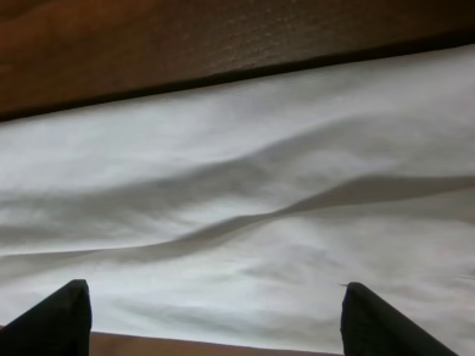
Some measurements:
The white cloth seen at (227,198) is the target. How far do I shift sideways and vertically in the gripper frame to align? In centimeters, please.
right 0.4, then down 2.2
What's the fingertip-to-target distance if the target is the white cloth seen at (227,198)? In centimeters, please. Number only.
10.0
